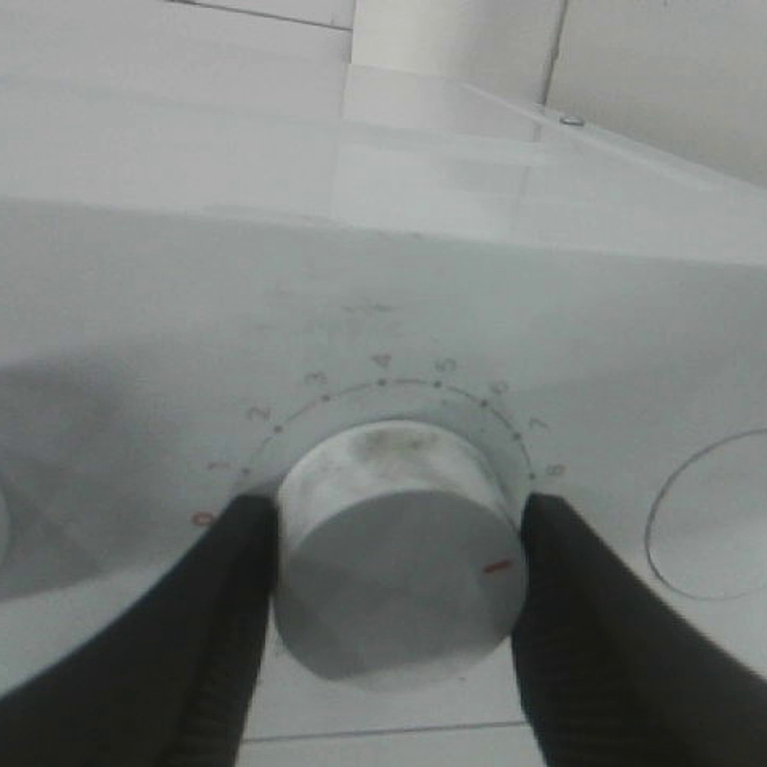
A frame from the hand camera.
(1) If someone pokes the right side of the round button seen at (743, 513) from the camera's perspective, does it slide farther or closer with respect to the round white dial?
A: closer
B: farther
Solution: A
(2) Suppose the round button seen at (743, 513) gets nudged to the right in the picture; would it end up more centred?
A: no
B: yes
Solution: A
